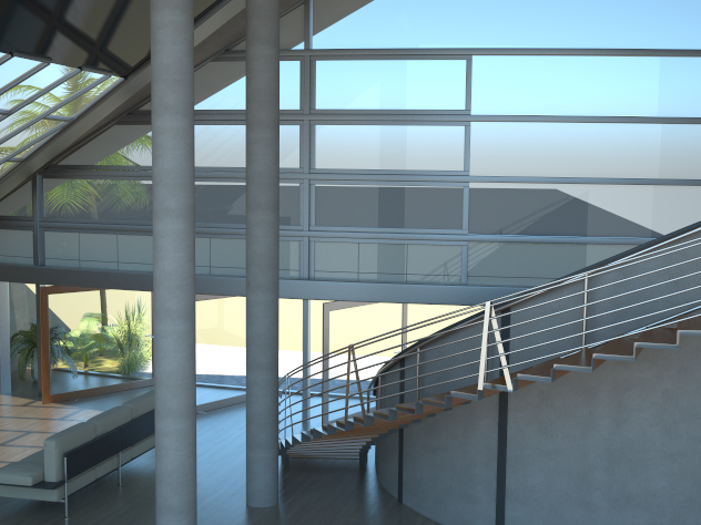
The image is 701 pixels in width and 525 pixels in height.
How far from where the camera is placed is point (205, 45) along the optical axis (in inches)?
585

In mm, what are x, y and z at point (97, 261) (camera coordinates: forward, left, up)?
(16554, 4199, 5)

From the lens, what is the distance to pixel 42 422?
1541 centimetres

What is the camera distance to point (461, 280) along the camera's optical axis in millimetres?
14769

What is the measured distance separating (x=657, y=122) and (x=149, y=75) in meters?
7.43

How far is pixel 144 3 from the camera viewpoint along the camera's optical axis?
12167 millimetres

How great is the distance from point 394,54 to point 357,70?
2.00 feet

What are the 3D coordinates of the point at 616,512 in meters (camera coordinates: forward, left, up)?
(9.49, -2.61, -2.45)

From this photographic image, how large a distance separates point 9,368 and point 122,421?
5971mm

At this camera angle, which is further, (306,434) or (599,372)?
(306,434)

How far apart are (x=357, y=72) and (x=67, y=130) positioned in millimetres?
4499

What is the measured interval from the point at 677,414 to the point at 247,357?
191 inches

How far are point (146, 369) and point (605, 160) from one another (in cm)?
899

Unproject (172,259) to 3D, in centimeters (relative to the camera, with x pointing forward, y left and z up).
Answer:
(898, 161, 2)

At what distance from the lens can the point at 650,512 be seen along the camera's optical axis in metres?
9.36

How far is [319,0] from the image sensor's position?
14926 millimetres

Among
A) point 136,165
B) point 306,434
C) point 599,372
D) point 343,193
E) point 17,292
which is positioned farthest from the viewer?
point 17,292

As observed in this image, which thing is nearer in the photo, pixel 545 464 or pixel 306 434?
pixel 545 464

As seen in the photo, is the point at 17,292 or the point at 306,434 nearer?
the point at 306,434

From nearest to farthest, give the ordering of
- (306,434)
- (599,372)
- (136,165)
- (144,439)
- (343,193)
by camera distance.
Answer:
(599,372) → (306,434) → (144,439) → (343,193) → (136,165)

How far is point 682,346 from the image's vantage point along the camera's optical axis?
9.14 metres

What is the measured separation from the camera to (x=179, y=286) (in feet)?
29.6

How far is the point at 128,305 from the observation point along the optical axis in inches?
695
